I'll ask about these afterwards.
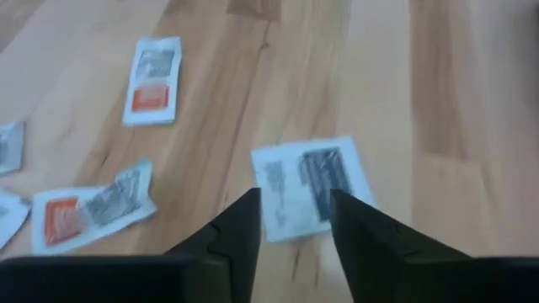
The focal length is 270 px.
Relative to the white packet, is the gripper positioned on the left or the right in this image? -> right
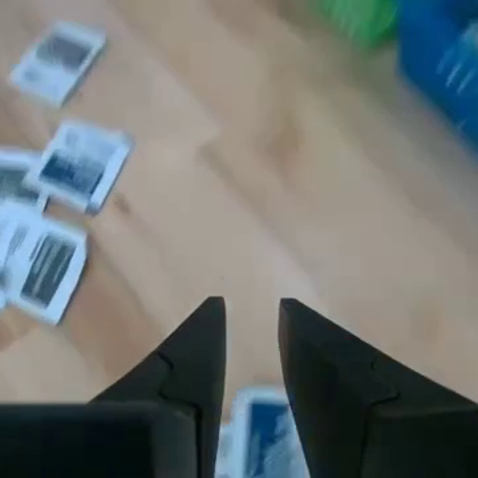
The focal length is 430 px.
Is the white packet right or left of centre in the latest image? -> left
